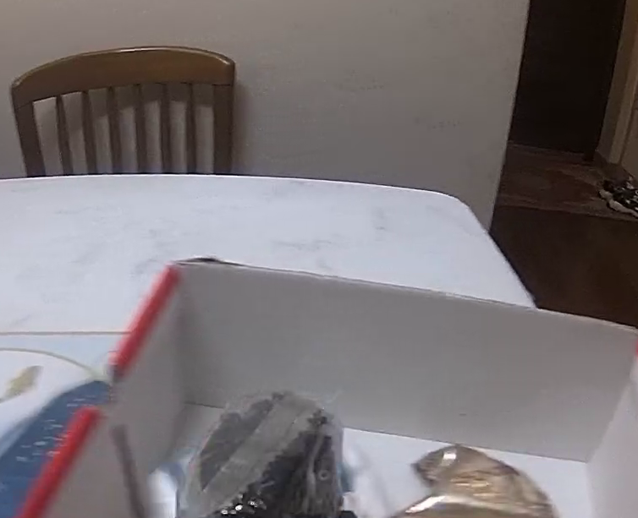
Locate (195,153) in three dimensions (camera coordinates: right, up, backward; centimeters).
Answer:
(-25.9, 23.2, -132.6)

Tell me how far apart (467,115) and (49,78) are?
0.878 meters

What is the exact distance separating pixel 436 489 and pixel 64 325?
322 millimetres

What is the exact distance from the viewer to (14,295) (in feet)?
1.658

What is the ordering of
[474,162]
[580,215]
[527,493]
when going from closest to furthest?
[527,493]
[474,162]
[580,215]

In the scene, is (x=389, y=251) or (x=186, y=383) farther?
(x=389, y=251)

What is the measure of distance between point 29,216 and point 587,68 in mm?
2927

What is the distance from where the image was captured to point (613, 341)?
0.332m

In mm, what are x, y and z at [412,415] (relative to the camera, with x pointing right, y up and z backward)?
(59, -96, -382)

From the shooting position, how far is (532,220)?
2442 mm

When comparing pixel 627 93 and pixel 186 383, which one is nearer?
pixel 186 383

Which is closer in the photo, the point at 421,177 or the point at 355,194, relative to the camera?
the point at 355,194

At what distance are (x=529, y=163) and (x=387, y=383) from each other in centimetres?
275.2

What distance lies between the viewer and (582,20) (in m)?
2.740

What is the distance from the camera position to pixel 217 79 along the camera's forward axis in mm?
1219

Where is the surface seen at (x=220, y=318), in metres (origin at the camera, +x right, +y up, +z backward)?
(-0.058, -0.034, -0.366)

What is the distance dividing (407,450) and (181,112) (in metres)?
1.069

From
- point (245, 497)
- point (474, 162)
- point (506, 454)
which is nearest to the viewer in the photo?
point (245, 497)

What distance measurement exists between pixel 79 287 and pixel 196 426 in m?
0.204

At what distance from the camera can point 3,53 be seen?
120.4cm

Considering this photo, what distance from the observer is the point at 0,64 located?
1213 mm

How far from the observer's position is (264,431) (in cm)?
13.5

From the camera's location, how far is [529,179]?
273.8 centimetres
